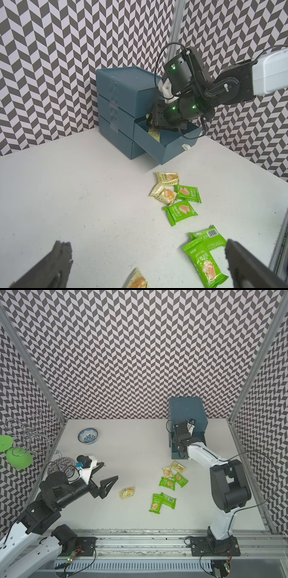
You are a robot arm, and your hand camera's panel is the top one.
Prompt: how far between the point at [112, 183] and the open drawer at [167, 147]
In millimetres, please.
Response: about 191 mm

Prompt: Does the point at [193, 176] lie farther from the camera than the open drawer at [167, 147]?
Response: yes

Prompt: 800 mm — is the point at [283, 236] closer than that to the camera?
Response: yes

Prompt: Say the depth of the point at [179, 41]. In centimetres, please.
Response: about 82.7 cm

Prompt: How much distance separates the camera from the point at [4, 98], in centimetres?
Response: about 44.5 cm

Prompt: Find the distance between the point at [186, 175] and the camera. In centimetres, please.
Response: about 54.5 cm

